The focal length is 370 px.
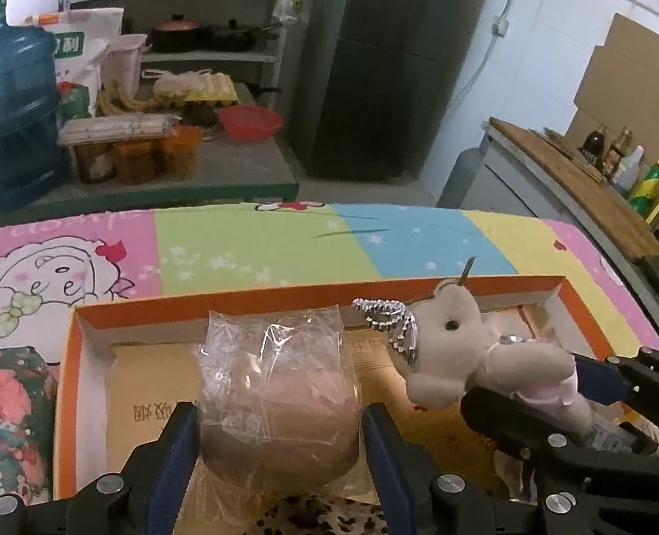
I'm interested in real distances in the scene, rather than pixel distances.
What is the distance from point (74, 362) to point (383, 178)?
6.811 feet

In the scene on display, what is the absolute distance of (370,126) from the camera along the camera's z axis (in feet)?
5.918

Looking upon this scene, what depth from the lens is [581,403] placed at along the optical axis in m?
0.114

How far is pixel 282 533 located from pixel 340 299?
105 millimetres

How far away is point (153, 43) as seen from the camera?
4.433 feet

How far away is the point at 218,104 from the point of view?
1.084 metres

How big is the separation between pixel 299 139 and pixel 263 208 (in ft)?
5.906

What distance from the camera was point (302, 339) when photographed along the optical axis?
0.115 meters

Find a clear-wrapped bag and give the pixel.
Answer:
[280, 384]

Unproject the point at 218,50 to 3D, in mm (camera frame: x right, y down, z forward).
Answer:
(-476, -1037, 1491)

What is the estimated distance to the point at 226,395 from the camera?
0.101 m

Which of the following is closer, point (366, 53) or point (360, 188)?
point (366, 53)

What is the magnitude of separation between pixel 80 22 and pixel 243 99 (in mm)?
619

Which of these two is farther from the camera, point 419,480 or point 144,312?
point 144,312

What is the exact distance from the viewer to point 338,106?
5.486 ft

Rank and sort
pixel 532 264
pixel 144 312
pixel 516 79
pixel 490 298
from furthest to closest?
pixel 516 79 → pixel 532 264 → pixel 490 298 → pixel 144 312

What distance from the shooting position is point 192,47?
4.710ft

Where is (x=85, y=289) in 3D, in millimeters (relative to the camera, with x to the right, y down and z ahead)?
(-129, 9, 169)
